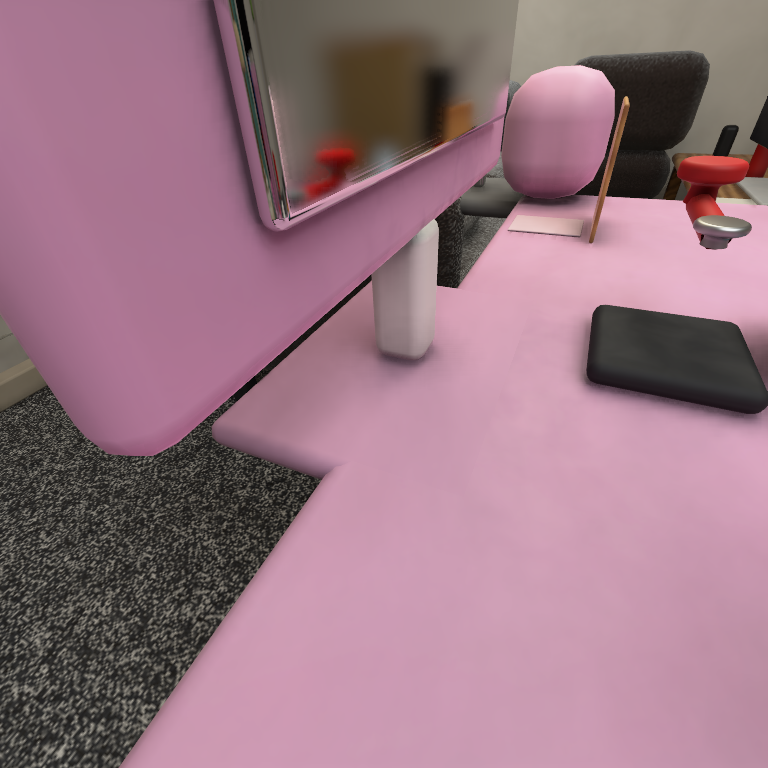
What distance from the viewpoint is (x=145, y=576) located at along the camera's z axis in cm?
98.2

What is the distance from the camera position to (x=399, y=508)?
0.209 meters

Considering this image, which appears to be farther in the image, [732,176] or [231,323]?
[732,176]

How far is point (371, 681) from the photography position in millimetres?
150

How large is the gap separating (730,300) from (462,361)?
26.5 centimetres

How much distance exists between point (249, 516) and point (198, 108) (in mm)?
1138

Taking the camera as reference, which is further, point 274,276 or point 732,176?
point 732,176

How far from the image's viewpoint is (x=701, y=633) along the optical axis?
0.520 ft

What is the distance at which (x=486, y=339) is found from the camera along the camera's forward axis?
334 millimetres

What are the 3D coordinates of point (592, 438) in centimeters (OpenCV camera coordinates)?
(12.2, 3.2, 24.2)

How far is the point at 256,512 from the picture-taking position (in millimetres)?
1113

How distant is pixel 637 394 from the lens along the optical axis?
27.2 centimetres

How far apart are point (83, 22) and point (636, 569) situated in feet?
0.793

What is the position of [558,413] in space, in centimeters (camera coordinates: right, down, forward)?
(11.0, 1.9, 26.0)

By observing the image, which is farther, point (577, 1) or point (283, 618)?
point (577, 1)

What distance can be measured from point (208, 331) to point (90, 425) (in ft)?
0.119

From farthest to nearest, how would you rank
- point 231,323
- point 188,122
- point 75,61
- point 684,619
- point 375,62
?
point 684,619 > point 375,62 > point 231,323 > point 188,122 > point 75,61

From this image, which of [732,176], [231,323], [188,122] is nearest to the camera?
[188,122]

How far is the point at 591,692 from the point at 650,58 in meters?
2.942

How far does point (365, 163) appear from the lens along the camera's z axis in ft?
0.493

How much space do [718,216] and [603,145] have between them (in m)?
0.428

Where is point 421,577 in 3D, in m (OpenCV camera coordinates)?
(0.016, 0.085, 0.180)

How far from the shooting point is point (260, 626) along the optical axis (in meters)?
0.167
